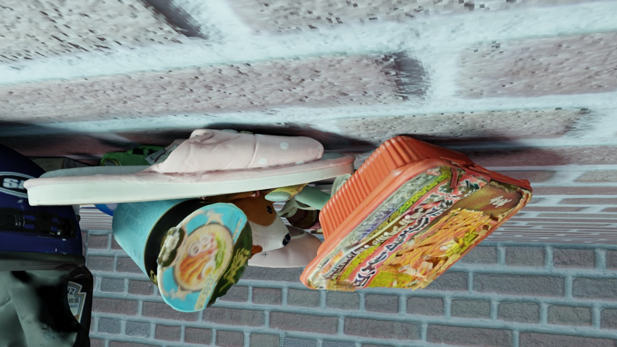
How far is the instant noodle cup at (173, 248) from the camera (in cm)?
51.5
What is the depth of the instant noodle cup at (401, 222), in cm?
45.8
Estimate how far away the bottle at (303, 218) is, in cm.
92.5
